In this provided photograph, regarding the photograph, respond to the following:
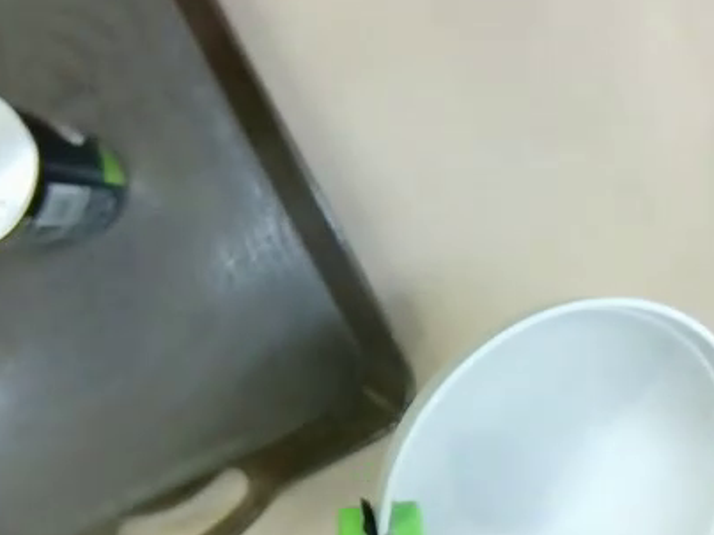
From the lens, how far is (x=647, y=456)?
16.5 cm

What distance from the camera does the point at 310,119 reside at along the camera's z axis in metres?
0.322

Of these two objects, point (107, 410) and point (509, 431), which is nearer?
point (509, 431)

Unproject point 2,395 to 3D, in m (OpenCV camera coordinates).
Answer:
(-0.187, 0.066, 0.300)

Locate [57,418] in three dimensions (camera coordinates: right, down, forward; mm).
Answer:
(-157, 78, 306)

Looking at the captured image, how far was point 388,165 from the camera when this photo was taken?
0.332 metres

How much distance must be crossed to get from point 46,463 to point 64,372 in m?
0.053

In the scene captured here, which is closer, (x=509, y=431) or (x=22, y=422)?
(x=509, y=431)

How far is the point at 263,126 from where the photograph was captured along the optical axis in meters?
0.303

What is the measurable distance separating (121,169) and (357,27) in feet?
0.465

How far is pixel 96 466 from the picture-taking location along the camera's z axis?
31.1cm

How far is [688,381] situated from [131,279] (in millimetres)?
253

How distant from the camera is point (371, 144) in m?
0.329

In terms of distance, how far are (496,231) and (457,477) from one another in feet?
0.671

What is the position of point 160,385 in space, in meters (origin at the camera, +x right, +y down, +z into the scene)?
(-0.100, 0.059, 0.313)

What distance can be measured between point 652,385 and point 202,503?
24.8cm

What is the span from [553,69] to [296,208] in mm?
166

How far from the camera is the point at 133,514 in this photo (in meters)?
0.316

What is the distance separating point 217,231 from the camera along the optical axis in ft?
1.027

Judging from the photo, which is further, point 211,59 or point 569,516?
point 211,59

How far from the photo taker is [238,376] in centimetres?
31.9
